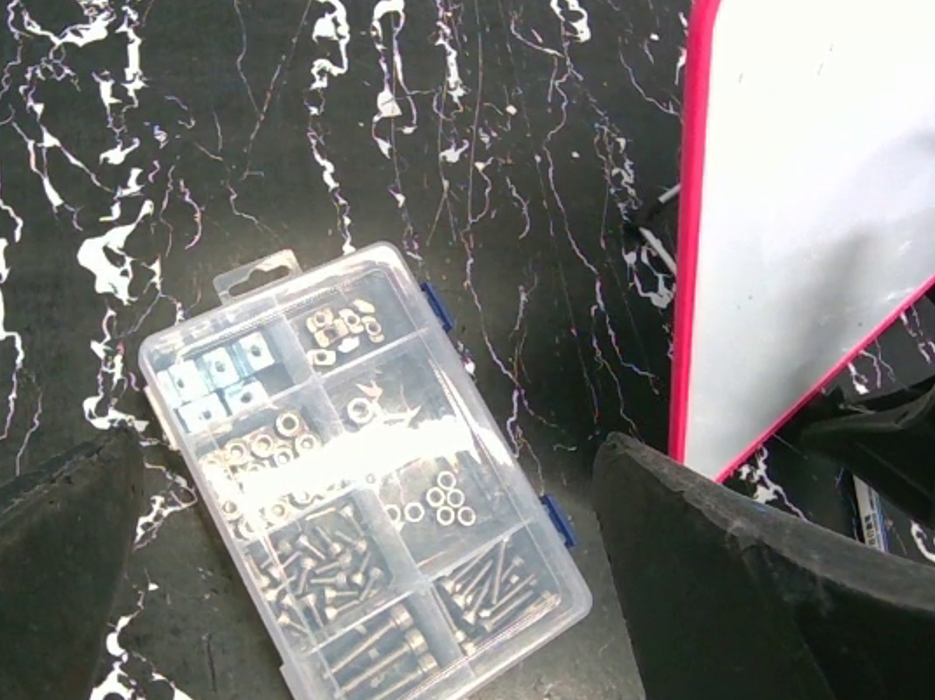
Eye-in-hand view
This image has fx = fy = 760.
fingertips to the whiteboard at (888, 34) under 520 millimeters? (yes/no)
=> yes
